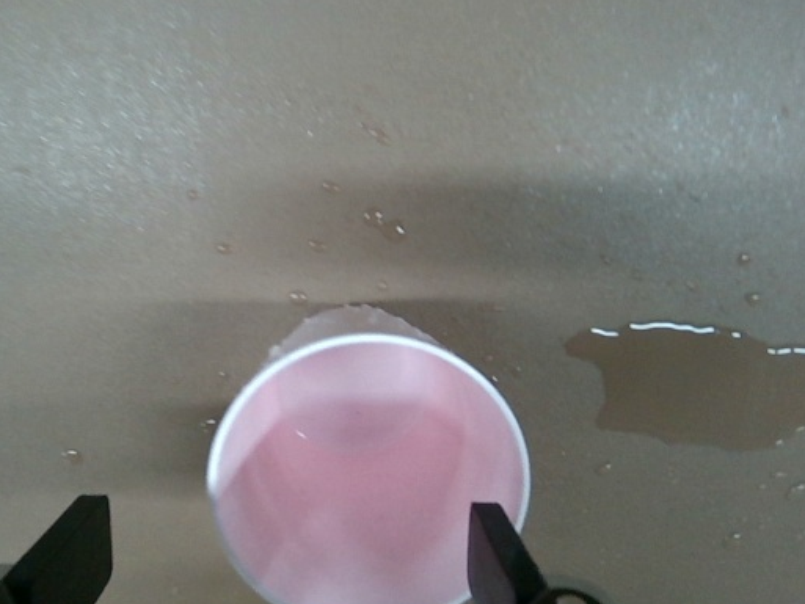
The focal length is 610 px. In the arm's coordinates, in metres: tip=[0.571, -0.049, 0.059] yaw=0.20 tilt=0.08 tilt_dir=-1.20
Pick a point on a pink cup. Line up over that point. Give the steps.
Pink cup: at (342, 526)
Where the gripper would land: (296, 467)
Error right in the image ≈ 0.015 m
Error up in the image ≈ -0.014 m
Image right, in the arm's axes = (cos(yaw), sin(yaw)) = (cos(0.20), sin(0.20)) = (0.980, 0.199)
Image up, in the arm's axes = (-sin(yaw), cos(yaw)) = (-0.199, 0.980)
Move = error right · image right + error up · image up = 0.015 · (0.980, 0.199) + (-0.014) · (-0.199, 0.980) = (0.017, -0.011) m
New position = tip + move = (0.571, -0.049) + (0.017, -0.011) = (0.588, -0.060) m
Distance to move = √(0.017² + (-0.011)²) = 0.02025 m
Lined up before moving (within 0.02 m)? 0.02025 ≥ 0.02, so no
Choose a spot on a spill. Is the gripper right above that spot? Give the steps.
Spill: at (684, 383)
Where the gripper would land: (296, 467)
Error right in the image ≈ 0.148 m
Error up in the image ≈ 0.018 m
Image right, in the arm's axes = (cos(yaw), sin(yaw)) = (cos(0.20), sin(0.20)) = (0.980, 0.199)
Image up, in the arm's axes = (-sin(yaw), cos(yaw)) = (-0.199, 0.980)
Move = error right · image right + error up · image up = 0.148 · (0.980, 0.199) + 0.018 · (-0.199, 0.980) = (0.141, 0.047) m
New position = tip + move = (0.571, -0.049) + (0.141, 0.047) = (0.712, -0.002) m
Distance to move = √(0.141² + 0.047²) = 0.149 m
Lined up (within 0.02 m)? 0.149 ≥ 0.02, so no
